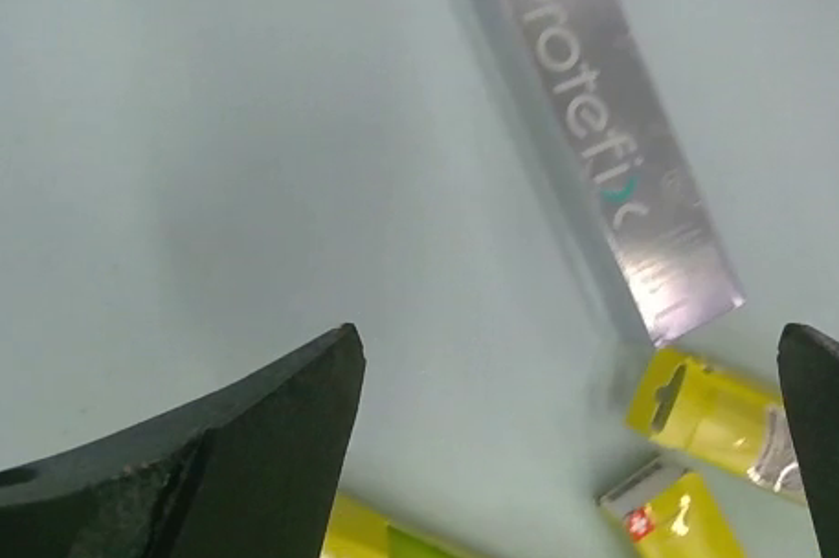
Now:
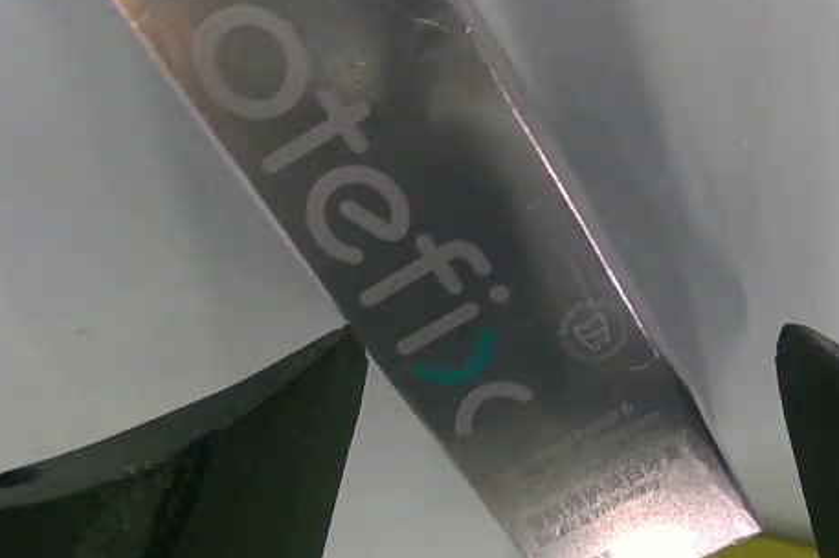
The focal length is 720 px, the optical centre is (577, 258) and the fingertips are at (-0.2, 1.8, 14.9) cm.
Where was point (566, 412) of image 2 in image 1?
[661, 222]
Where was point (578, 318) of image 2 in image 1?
[670, 177]
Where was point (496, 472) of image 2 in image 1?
[627, 245]
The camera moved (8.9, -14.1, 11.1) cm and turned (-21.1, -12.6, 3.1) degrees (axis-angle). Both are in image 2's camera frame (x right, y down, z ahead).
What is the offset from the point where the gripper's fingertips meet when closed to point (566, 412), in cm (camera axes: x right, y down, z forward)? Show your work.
Same point in image 1: (661, 222)
Lens distortion: small
Without the rotation = (661, 222) rotated by (21.1, 12.6, -3.1) degrees = (837, -84)
Parallax in y = -84 − 412 = -496 px
Pixels from centre = -84 − 258 = -342 px
Depth = (focal length × move down − pixels from centre × move ahead) ÷ parallax = (720 × (-14.1) − (-342) × 11.1) ÷ (-496) = (-10152 − (-3796.2)) ÷ (-496) = -6355.8 ÷ (-496) = 12.8 cm
Right of the camera = (x − centre x) × depth ÷ focal length = (566 − 577) × 12.8 ÷ 720 = -0.2 cm
Down from the camera = (y − centre y) × depth ÷ focal length = (412 − 258) × 12.8 ÷ 720 = 2.7 cm
From the fingertips = (right, down, depth) − fingertips = (-0.2, 2.7, 12.8) − (-0.2, 1.8, 14.9) = (0.0, 0.9, -2.1) cm
Is that point where the fingertips would close? yes
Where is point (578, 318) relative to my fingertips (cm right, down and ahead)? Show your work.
Same point in image 1: (670, 177)
Lens distortion: small
Without the rotation = (670, 177) rotated by (21.1, 12.6, -3.1) degrees = (850, -144)
Parallax in y = -144 − 318 = -462 px
Pixels from centre = -144 − 258 = -402 px
Depth = (focal length × move down − pixels from centre × move ahead) ÷ parallax = (720 × (-14.1) − (-402) × 11.1) ÷ (-462) = (-10152 − (-4462.2)) ÷ (-462) = -5689.8 ÷ (-462) = 12.3 cm
Right of the camera = (x − centre x) × depth ÷ focal length = (578 − 577) × 12.3 ÷ 720 = 0.0 cm
Down from the camera = (y − centre y) × depth ÷ focal length = (318 − 258) × 12.3 ÷ 720 = 1.0 cm
From the fingertips = (right, down, depth) − fingertips = (0.0, 1.0, 12.3) − (-0.2, 1.8, 14.9) = (0.2, -0.8, -2.6) cm
Is that point where the fingertips would close? no
